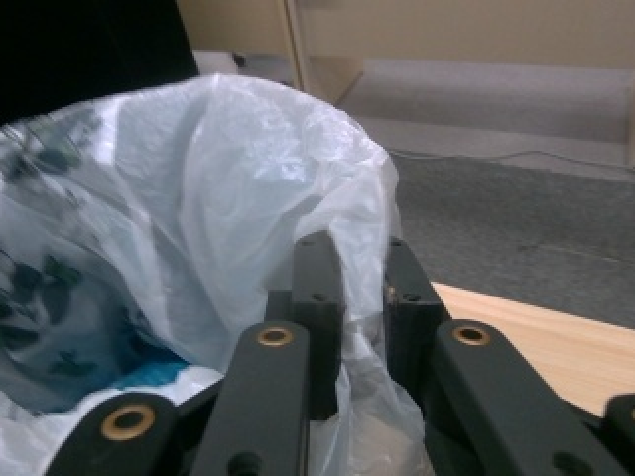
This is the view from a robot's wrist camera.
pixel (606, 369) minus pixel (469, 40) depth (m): -1.0
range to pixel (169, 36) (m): 1.3
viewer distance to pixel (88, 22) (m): 1.3
